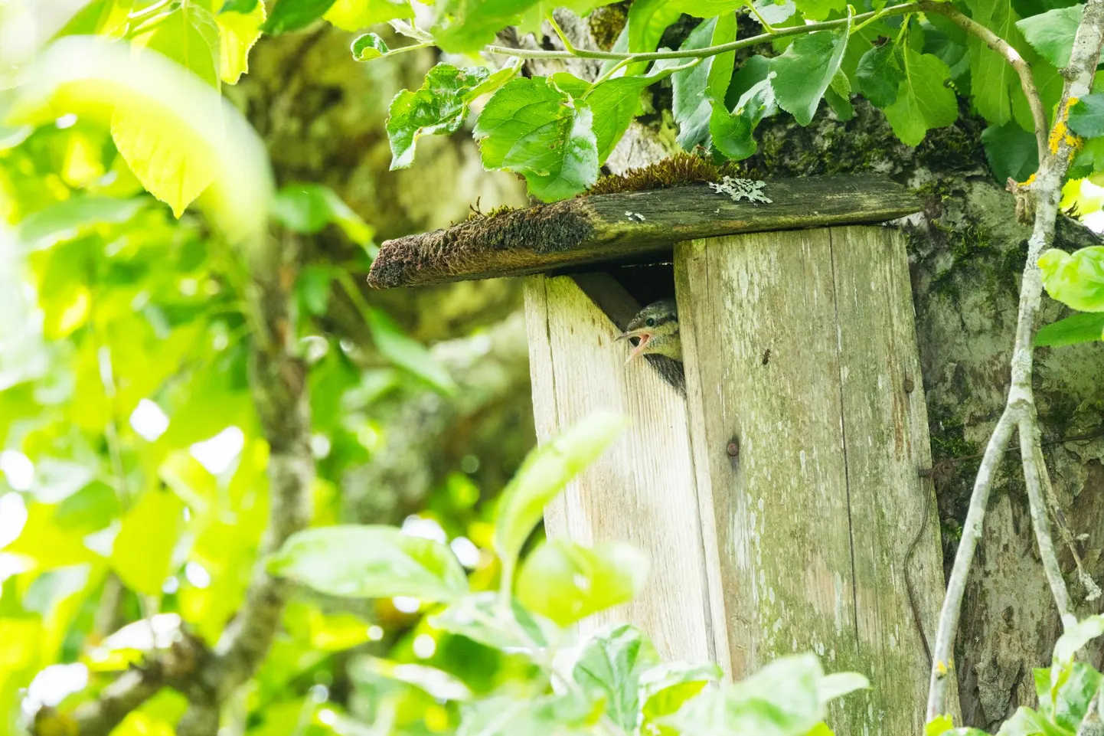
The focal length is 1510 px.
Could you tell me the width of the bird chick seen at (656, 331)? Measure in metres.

0.051

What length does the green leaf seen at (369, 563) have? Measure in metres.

0.077

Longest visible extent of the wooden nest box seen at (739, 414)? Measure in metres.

0.392

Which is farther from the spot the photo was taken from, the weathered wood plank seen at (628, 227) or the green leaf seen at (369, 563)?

weathered wood plank

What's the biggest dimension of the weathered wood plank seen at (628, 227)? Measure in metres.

0.334

